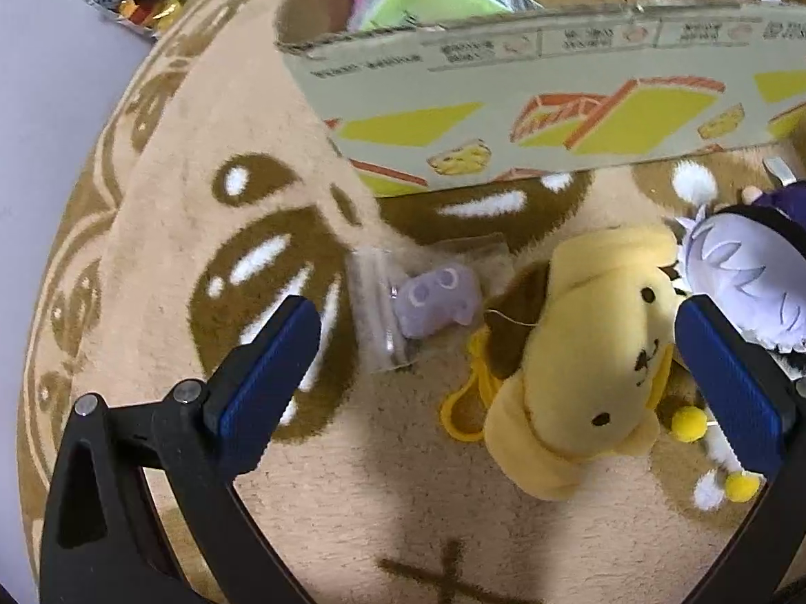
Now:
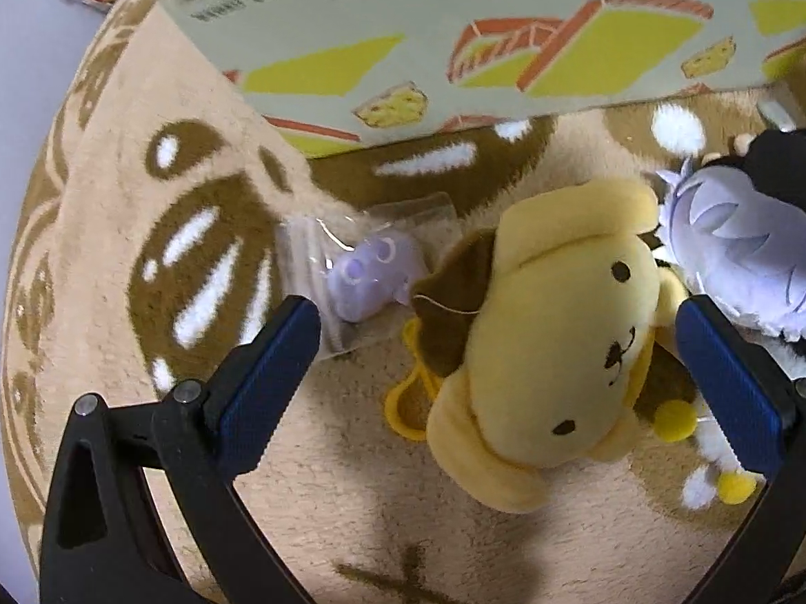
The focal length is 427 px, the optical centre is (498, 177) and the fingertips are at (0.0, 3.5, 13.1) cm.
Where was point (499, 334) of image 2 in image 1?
[551, 343]
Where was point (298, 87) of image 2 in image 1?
[387, 138]
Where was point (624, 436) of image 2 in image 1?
[645, 435]
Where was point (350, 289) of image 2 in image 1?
[416, 311]
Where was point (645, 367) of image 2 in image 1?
[664, 376]
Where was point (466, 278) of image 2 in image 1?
[527, 298]
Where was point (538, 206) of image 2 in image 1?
[583, 243]
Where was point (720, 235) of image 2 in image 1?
[726, 268]
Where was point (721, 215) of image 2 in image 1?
[727, 252]
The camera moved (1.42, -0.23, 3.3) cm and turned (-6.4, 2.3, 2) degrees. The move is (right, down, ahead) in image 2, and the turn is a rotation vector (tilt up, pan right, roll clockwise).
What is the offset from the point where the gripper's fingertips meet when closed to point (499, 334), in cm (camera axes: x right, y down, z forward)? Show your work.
Match in image 1: (551, 343)
Lens distortion: too large to triangulate
Estimated depth ≈ 10.7 cm
Right of the camera ≈ 0.0 cm
Down from the camera ≈ 4.1 cm
From the fingertips = (right, down, depth) − fingertips = (0.0, 4.1, 10.7) − (0.0, 3.5, 13.1) = (0.0, 0.6, -2.4) cm
Would the fingertips close on that exact spot? yes
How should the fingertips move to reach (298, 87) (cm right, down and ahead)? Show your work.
Match in image 1: (387, 138)
Lens distortion: too large to triangulate
Estimated depth ≈ 12.7 cm
Right of the camera ≈ -6.6 cm
Down from the camera ≈ -2.9 cm
From the fingertips = (right, down, depth) − fingertips = (-6.6, -2.9, 12.7) − (0.0, 3.5, 13.1) = (-6.6, -6.4, -0.4) cm
Would the fingertips close on that exact spot? no
